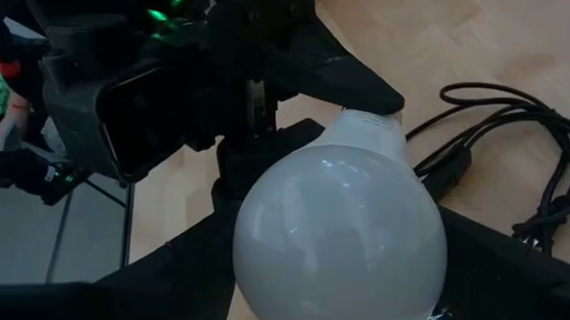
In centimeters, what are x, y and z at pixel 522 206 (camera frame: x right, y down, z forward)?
(17.1, 3.4, 23.1)

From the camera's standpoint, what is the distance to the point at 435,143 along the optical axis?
0.959ft

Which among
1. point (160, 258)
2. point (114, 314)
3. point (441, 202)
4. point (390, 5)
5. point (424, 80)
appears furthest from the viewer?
point (390, 5)

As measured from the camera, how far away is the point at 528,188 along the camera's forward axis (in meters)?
0.234

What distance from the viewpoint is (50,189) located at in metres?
0.642

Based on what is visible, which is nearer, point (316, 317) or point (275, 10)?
point (316, 317)

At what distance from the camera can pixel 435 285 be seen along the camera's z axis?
0.077 m

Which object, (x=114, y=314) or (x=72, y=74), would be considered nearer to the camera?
(x=114, y=314)

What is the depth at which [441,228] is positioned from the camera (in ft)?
0.268

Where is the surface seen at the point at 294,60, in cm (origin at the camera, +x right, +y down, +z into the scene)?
(0.4, -4.0, 13.2)

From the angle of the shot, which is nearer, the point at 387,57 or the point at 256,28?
the point at 256,28

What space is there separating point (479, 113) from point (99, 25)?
28.3 centimetres

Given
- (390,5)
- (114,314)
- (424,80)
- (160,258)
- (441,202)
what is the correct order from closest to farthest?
(114,314)
(160,258)
(441,202)
(424,80)
(390,5)

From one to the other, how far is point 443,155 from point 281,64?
0.199 meters

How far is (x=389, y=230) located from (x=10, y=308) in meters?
0.064

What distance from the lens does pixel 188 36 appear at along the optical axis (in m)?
0.154

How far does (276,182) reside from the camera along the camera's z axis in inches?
3.26

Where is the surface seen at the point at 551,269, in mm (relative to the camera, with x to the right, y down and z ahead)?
(51, 21, 61)

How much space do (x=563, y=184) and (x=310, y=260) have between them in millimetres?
239

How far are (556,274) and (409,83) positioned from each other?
0.307m

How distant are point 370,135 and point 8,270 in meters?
2.370

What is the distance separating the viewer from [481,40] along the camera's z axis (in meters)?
0.311

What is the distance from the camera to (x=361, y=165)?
81mm
